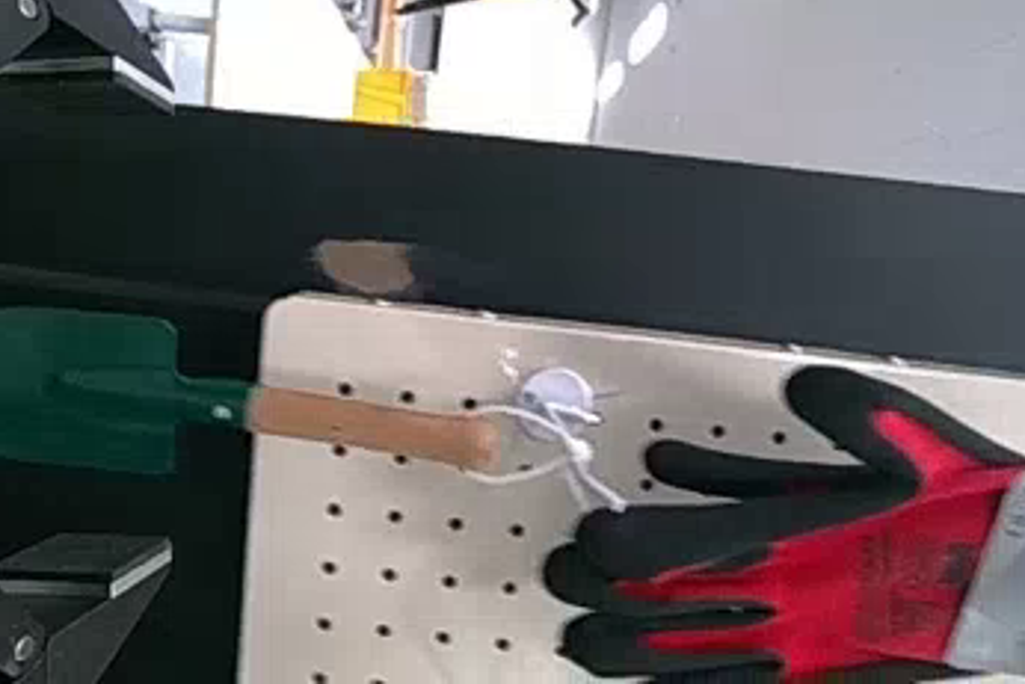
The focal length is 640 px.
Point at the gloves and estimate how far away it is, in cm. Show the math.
Position in the image: (866, 564)
Endpoints: (576, 538), (995, 509)
Apparent span = sqrt((995 - 576)**2 + (538 - 509)**2) = 420 px
Actual span ~ 13.7 cm
Distance = focal length * actual span / apparent span = 640 * 13.7 / 420 = 20.9 cm
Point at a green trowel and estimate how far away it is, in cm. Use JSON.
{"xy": [63, 386], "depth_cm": 24.5}
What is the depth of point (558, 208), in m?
0.334
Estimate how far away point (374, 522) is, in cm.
30.4
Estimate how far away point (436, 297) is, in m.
0.344
